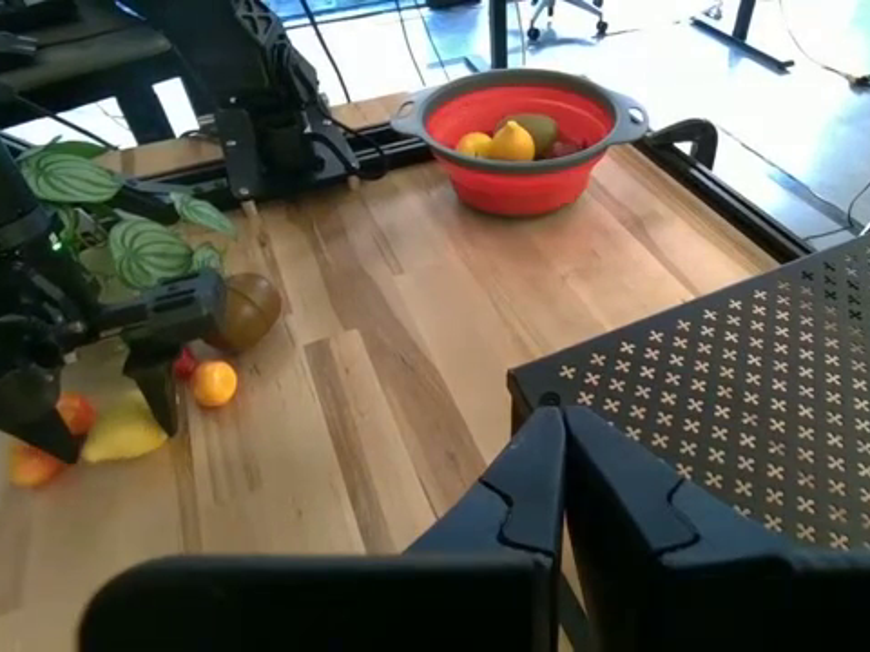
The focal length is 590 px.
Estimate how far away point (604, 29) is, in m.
3.480
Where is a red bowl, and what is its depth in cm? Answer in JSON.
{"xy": [508, 189], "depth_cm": 53.3}
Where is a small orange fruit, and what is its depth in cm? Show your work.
Location: (214, 379)
Edges: (213, 361), (213, 406)
Size in the image = 406 - 361 = 45 px
True size ≈ 3.2 cm
Depth = focal length · true size / size in the image = 590 · 3.2 / 45 = 42.0 cm
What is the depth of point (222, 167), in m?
0.648
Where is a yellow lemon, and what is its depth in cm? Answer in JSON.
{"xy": [512, 145], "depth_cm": 57.0}
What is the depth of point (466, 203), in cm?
60.4
